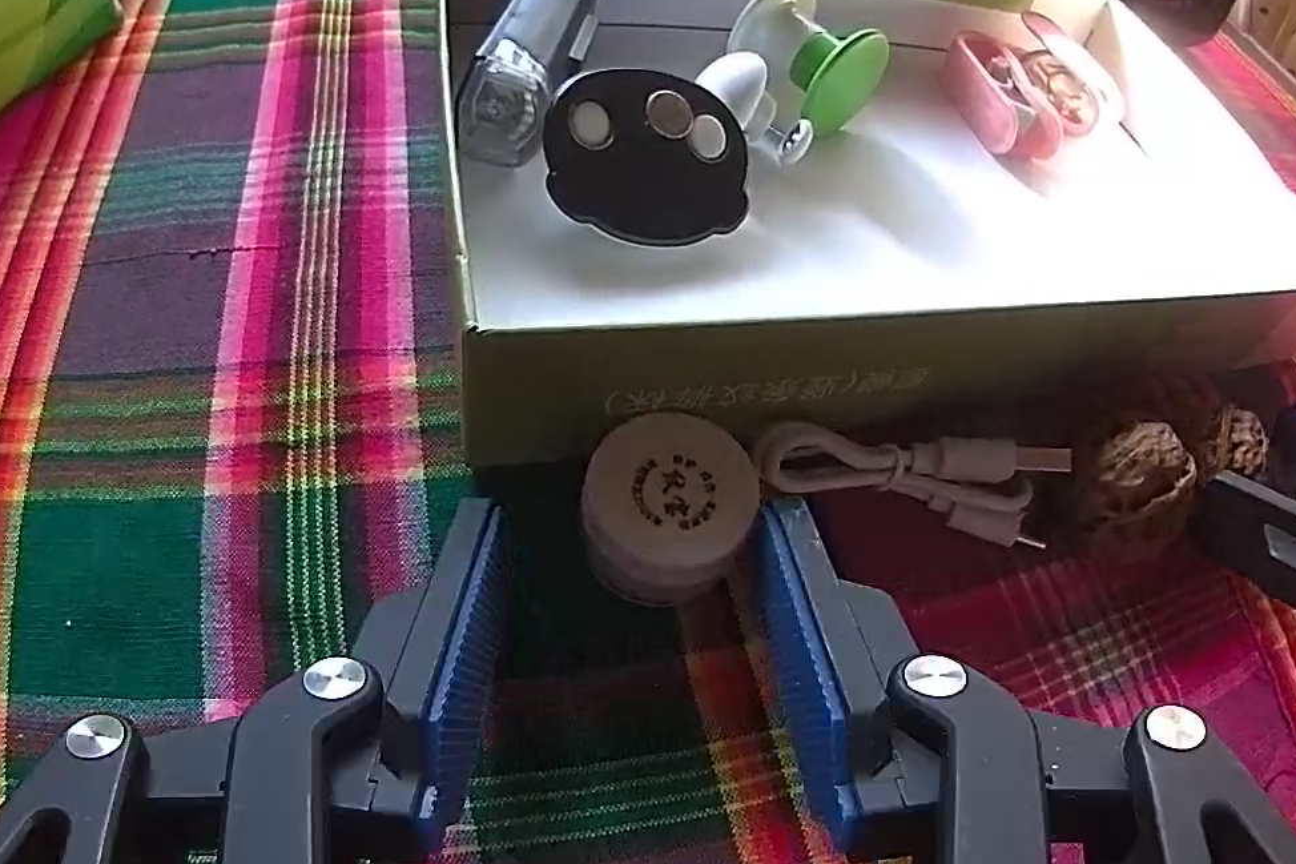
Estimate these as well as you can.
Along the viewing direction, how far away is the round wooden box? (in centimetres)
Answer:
~12.0cm
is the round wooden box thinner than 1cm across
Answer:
nope
